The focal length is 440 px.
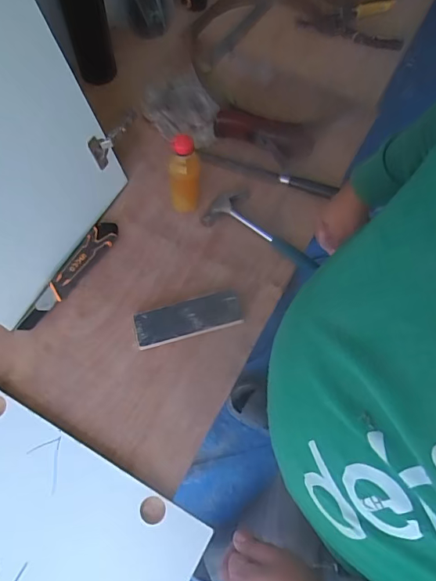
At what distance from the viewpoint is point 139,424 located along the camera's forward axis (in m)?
0.683

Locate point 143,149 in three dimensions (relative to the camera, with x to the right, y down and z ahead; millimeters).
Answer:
(-149, -281, 871)

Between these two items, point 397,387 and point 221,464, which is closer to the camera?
point 397,387

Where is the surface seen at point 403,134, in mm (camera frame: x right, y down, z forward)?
(227, -191, 545)

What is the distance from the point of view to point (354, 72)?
97.7 cm

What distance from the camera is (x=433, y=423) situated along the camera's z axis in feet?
0.699

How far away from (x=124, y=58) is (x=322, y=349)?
93.2 centimetres

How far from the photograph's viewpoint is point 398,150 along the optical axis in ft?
1.764

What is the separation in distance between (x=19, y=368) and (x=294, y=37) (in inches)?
36.18

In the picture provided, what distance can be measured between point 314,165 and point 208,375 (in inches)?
18.38

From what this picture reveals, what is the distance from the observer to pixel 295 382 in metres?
0.332

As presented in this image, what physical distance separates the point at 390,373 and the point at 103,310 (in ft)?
1.917

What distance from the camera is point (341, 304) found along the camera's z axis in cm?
30.2

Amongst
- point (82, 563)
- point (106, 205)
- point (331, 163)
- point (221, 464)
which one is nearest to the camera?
point (82, 563)

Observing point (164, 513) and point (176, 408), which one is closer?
point (164, 513)

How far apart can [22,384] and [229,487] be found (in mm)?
741

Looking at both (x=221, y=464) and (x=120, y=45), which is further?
(x=221, y=464)

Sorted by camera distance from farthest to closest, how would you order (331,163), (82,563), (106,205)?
(331,163)
(106,205)
(82,563)

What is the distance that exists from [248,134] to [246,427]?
2.724ft

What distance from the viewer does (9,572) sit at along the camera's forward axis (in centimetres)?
58.9

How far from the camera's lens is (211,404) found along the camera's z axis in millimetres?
702

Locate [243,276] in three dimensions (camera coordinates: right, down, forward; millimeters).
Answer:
(45, -24, 774)

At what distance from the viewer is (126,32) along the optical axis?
0.960 metres
